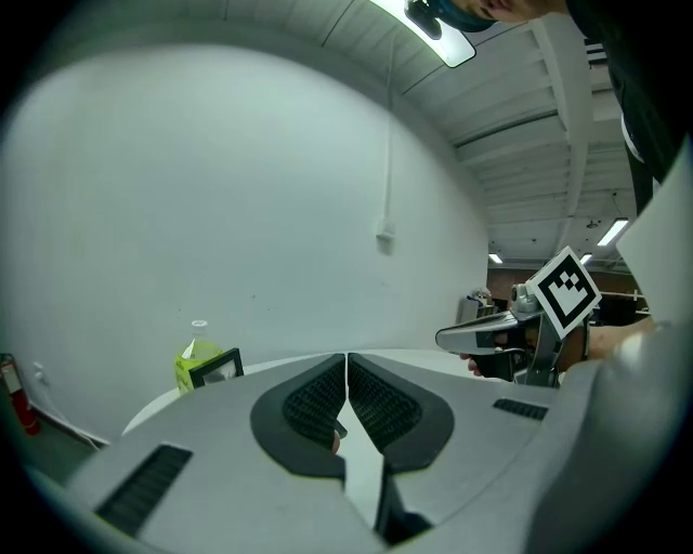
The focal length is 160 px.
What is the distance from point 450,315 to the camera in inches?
48.35

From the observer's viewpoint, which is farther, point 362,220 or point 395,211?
point 395,211

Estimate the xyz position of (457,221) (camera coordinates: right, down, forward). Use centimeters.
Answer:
(99.0, -47.0, 124.6)

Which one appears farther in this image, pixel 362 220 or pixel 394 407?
pixel 362 220

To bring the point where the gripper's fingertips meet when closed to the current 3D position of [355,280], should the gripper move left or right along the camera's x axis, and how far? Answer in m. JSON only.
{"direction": "right", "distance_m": 0.038}

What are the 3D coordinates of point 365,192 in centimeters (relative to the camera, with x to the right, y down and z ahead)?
(9.7, -39.9, 73.9)

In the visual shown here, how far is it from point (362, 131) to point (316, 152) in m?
0.34

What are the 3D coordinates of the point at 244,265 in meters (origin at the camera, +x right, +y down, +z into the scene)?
(-0.344, -0.030, 0.506)

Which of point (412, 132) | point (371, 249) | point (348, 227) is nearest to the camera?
point (348, 227)

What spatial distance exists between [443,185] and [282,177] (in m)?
1.25

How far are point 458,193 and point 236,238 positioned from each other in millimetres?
1774

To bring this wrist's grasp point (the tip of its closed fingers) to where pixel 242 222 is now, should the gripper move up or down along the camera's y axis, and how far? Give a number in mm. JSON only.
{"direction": "up", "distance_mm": 232}

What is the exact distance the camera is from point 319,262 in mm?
643

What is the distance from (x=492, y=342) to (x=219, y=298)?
66.6 centimetres

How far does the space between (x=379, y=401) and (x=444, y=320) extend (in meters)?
1.38

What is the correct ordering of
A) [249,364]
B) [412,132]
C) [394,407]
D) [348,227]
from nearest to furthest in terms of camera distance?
[394,407] → [249,364] → [348,227] → [412,132]

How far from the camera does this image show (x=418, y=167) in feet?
3.13

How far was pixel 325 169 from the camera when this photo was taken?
24.93 inches

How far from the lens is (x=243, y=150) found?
0.47m

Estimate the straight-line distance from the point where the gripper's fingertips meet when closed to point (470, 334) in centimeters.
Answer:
14.0

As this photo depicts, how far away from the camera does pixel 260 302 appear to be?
1.756 ft

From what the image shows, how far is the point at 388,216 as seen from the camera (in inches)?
32.06

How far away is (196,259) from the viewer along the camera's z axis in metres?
0.42

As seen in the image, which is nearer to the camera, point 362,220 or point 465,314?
point 362,220

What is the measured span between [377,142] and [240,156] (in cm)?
71.7

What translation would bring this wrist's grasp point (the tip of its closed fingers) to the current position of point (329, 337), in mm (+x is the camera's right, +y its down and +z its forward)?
(-75, 216, 563)

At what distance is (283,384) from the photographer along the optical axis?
66mm
